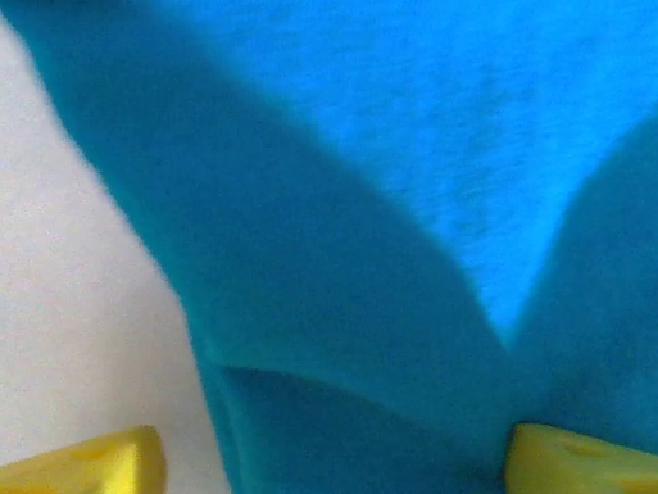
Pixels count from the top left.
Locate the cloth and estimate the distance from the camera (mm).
<429, 149>, 84 mm
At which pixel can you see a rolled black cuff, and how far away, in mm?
Rolled black cuff not visible
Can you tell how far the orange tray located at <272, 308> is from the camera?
Not in frame
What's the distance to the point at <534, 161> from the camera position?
86 mm
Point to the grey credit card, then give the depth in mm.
Not in the image
